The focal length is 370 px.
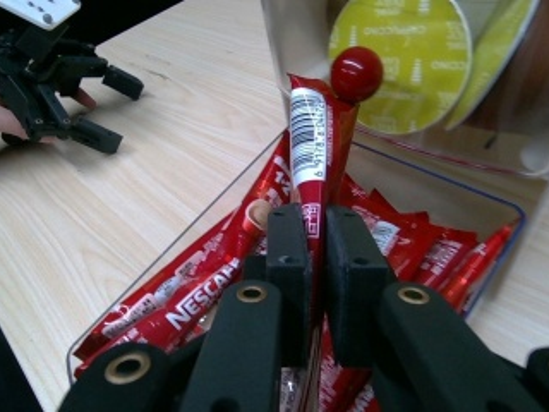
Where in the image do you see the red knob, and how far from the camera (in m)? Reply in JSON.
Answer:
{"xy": [355, 72], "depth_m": 0.116}

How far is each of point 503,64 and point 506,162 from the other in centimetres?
3.7

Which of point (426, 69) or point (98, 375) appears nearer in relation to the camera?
point (98, 375)

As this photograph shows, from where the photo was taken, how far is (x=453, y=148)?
0.445ft

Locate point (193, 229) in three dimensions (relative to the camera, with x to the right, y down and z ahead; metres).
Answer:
(-0.060, 0.017, 0.276)

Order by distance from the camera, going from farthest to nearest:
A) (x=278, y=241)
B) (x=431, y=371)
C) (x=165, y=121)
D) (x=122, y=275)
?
(x=165, y=121) > (x=122, y=275) > (x=278, y=241) > (x=431, y=371)

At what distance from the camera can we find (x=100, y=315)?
0.239 meters

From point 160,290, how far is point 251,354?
0.402ft

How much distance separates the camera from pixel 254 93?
388 mm

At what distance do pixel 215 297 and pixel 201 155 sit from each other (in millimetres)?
197

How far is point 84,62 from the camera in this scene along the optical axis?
381mm

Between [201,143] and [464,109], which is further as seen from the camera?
[201,143]

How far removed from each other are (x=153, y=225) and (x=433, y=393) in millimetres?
262

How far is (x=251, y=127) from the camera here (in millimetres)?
348

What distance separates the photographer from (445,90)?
0.415ft

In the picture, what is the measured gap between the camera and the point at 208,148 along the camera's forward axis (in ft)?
1.109

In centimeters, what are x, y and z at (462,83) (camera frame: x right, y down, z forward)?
(6.2, -4.0, 12.2)

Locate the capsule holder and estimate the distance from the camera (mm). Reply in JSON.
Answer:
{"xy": [530, 103], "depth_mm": 110}

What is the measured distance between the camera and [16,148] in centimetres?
39.8
